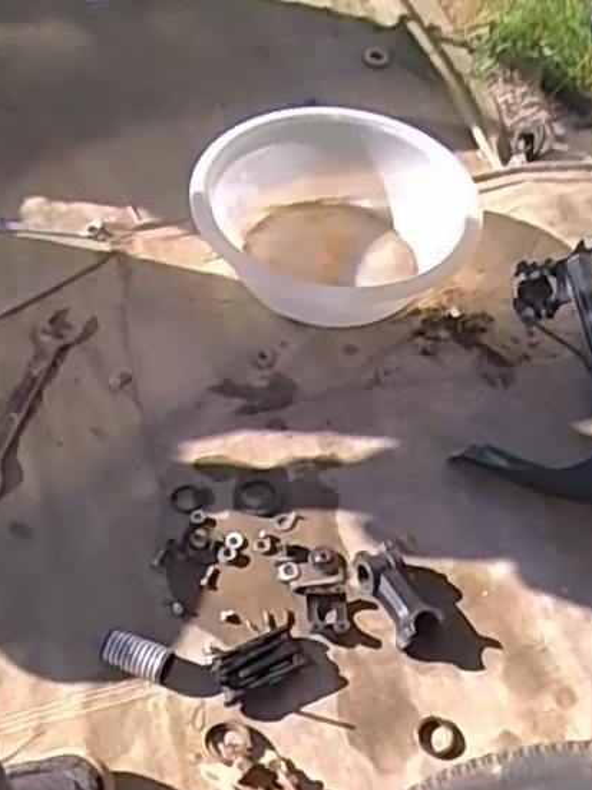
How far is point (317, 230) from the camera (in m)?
1.041
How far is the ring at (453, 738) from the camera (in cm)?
78.4
